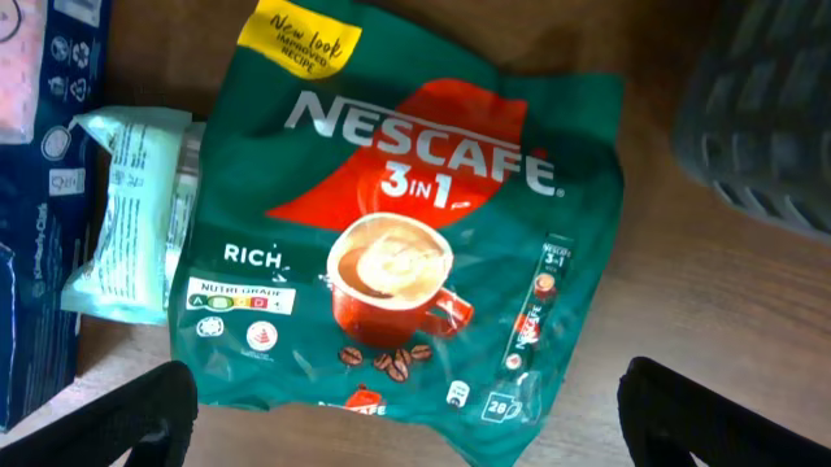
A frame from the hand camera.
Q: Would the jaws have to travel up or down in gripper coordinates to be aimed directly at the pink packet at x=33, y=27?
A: Shift up.
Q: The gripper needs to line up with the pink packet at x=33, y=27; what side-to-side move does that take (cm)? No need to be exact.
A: 17 cm left, more or less.
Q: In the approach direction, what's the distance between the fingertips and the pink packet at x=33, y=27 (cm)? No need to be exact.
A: It's 13 cm.
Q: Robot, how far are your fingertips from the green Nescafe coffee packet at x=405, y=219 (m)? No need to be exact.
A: 0.10 m.
